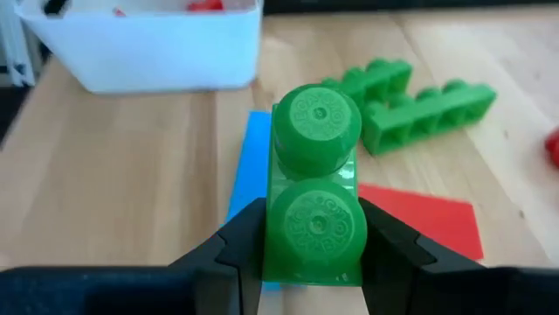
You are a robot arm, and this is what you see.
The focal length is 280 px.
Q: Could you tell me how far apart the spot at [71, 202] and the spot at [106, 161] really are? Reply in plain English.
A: About 0.041 m, straight-line.
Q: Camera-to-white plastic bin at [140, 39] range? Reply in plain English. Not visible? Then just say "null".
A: That's 0.231 m.
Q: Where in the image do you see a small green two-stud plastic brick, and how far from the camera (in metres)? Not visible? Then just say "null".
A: [315, 210], 0.074 m
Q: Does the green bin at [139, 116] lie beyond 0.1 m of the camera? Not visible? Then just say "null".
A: null
